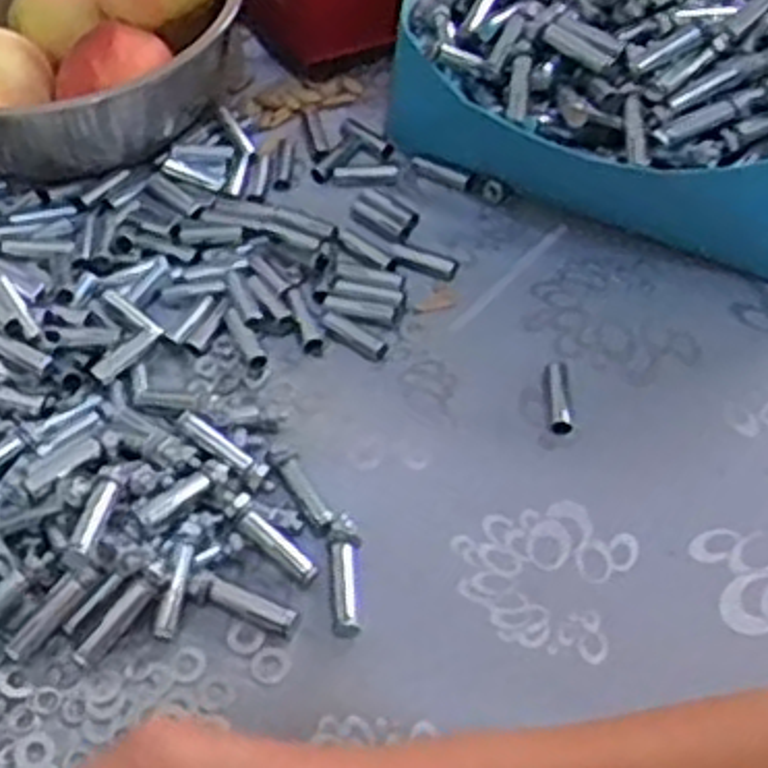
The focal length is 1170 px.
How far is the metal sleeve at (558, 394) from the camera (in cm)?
58.6
